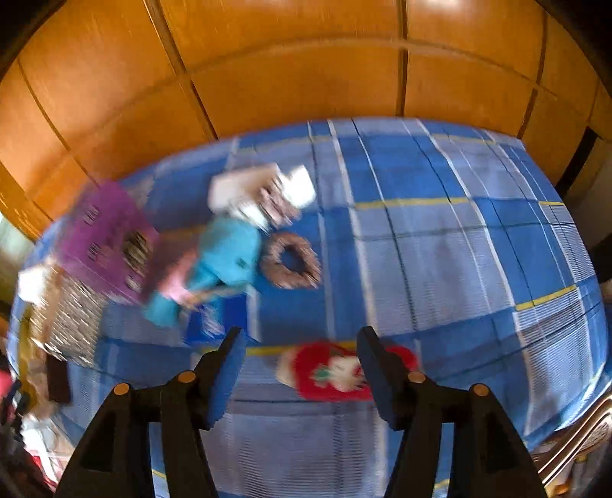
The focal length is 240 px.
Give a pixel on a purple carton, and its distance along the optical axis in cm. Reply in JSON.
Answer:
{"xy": [107, 241], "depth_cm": 18.9}

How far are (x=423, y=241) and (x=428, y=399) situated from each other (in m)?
0.21

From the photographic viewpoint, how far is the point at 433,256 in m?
0.23

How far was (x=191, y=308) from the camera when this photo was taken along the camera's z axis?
0.21 meters

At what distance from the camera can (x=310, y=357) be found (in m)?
0.17

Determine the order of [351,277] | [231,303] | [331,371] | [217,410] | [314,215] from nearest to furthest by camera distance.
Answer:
[217,410] → [331,371] → [231,303] → [351,277] → [314,215]

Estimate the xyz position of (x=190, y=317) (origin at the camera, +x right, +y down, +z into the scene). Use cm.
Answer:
(-10.6, 4.7, 20.3)

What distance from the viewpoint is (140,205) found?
0.34 m

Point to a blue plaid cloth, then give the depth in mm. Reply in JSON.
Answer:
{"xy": [440, 248], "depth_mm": 228}

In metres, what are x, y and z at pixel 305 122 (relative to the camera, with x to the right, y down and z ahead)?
(0.008, -0.281, 0.392)

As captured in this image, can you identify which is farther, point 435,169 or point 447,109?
point 447,109

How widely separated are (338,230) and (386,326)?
116 millimetres

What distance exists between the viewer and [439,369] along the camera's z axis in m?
0.17

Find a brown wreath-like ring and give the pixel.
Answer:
[293,260]

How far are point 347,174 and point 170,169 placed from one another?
331 millimetres

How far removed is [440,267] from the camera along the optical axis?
0.22 m

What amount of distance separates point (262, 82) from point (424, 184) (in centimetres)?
31.9

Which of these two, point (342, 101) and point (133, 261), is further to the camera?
point (342, 101)

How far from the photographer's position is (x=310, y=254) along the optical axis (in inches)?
9.35

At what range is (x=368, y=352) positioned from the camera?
0.09 metres
